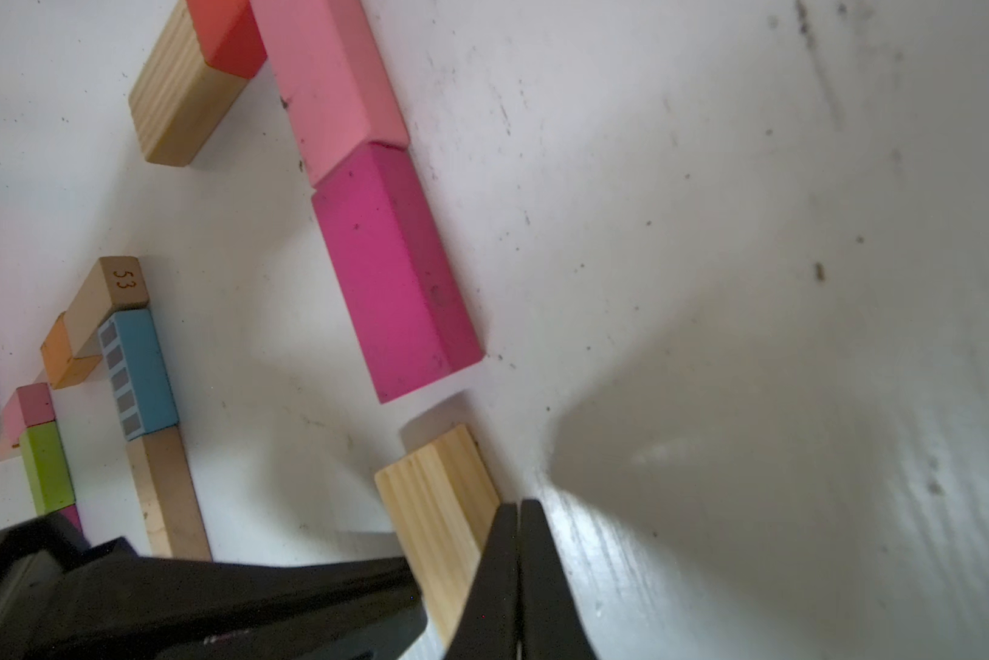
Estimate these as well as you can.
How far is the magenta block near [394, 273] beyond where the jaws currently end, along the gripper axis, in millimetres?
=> Something like 35 mm.
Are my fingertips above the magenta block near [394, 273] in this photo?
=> No.
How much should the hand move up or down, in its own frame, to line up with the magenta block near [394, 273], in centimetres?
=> It's 4.5 cm up.
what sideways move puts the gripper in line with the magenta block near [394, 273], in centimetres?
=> Estimate: 3.1 cm left.
